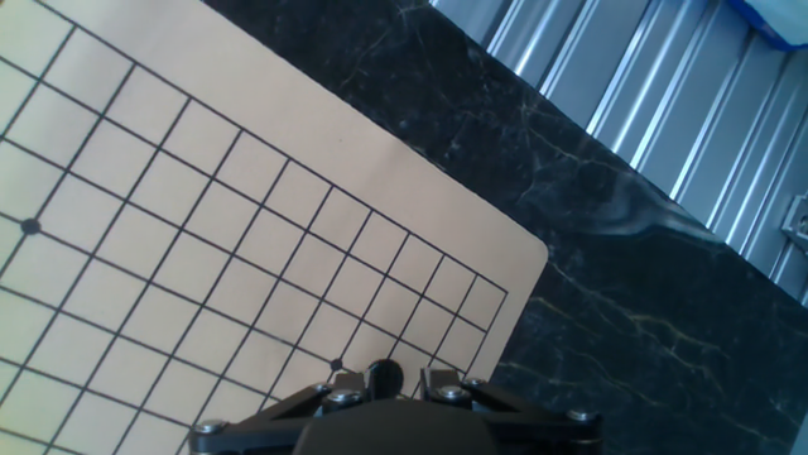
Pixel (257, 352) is 0.0 cm above the counter.
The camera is 24.5 cm above the counter.
